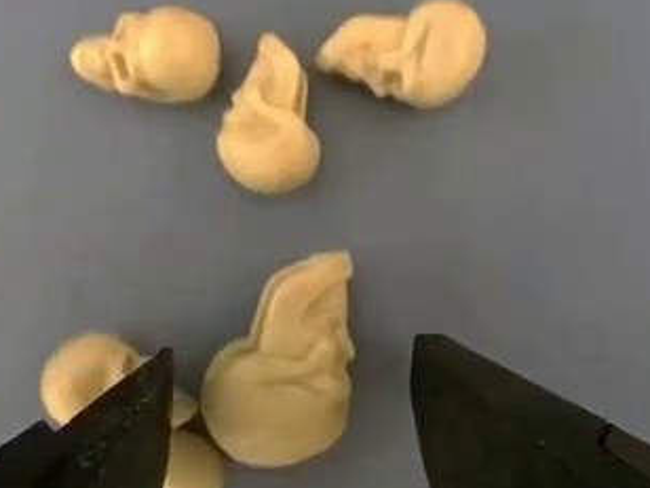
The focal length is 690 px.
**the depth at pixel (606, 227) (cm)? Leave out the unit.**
11.8

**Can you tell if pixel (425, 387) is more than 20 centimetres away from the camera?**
no

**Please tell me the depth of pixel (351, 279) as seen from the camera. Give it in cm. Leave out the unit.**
11.6

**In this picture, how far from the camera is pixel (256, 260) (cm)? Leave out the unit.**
11.6

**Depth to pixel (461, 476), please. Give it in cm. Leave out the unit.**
9.0

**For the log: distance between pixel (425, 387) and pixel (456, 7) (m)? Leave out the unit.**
0.057

